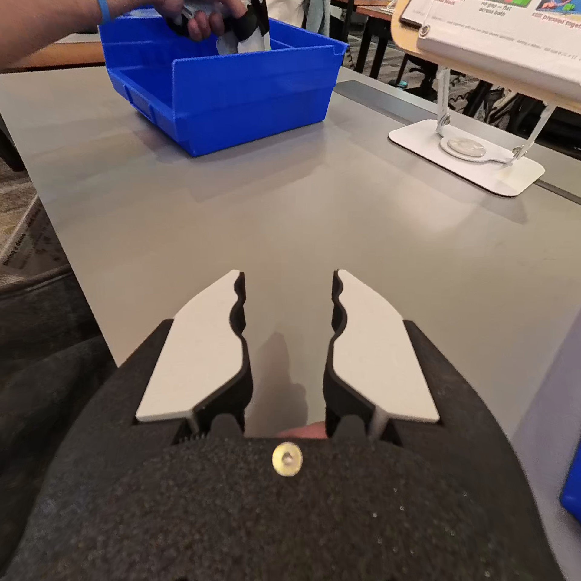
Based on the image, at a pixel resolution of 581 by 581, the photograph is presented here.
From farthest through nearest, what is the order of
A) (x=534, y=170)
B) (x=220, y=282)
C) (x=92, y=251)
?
(x=534, y=170) > (x=92, y=251) > (x=220, y=282)

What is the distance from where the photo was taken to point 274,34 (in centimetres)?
44.7

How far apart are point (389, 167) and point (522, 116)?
1.530 meters

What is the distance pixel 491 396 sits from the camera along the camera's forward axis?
17.9 centimetres

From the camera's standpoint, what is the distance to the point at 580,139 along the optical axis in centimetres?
121.5

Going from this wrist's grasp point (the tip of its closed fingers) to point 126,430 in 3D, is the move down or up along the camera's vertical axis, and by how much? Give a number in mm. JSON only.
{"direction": "down", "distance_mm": 43}

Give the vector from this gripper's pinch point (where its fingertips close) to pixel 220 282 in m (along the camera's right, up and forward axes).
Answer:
(-0.032, -0.006, -0.031)

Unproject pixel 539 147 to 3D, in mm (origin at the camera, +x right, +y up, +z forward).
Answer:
(476, 273, 466)

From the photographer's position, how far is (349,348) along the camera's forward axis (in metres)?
0.080

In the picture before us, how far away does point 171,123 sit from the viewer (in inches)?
11.44

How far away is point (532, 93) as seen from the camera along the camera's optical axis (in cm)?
26.9

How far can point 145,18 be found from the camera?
35.0cm

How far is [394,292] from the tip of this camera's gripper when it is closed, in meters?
0.130

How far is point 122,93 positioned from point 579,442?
622mm

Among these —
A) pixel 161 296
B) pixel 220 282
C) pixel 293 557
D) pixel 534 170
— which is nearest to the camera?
pixel 293 557

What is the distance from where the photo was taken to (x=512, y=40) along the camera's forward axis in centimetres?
26.8

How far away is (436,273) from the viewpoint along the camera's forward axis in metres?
0.249

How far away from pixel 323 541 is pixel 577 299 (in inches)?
13.75

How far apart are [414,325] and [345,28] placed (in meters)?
1.478

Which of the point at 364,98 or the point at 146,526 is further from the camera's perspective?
the point at 364,98

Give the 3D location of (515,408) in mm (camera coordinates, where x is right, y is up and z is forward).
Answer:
(162, -85, 176)

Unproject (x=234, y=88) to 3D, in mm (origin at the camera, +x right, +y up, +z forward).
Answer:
(-70, 250, 302)

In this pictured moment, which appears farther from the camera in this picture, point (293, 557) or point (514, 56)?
point (514, 56)

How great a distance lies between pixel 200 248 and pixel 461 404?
0.232 meters

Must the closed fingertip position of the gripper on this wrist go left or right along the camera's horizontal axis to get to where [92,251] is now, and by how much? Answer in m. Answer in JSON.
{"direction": "left", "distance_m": 0.183}

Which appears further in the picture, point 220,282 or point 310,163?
point 310,163
